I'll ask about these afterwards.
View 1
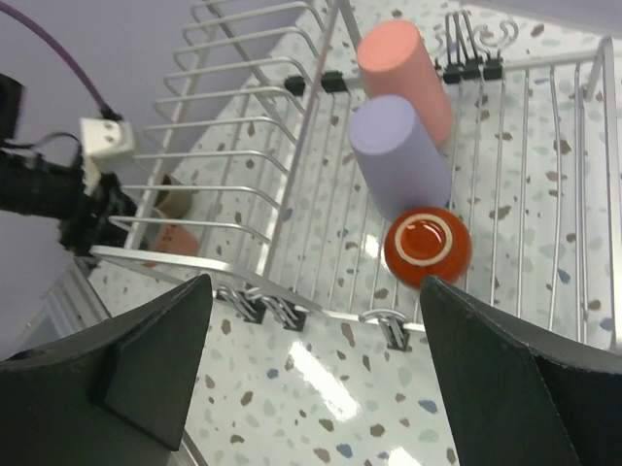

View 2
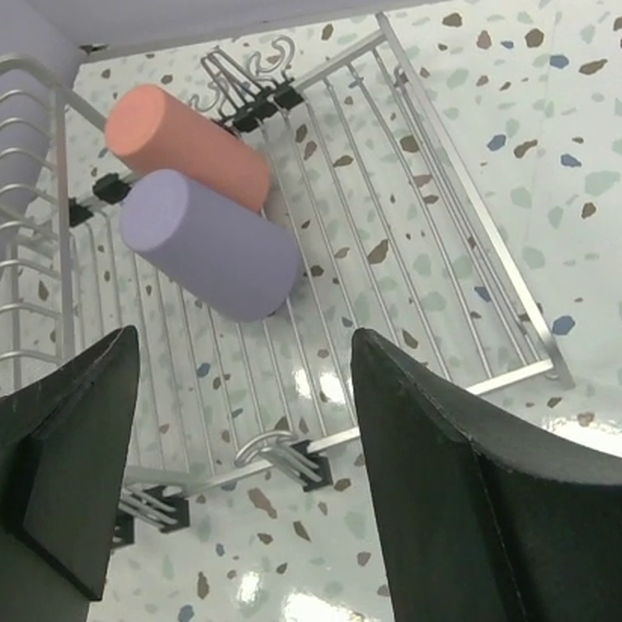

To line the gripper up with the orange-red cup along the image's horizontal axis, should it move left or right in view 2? left
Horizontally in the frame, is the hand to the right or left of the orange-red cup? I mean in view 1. left
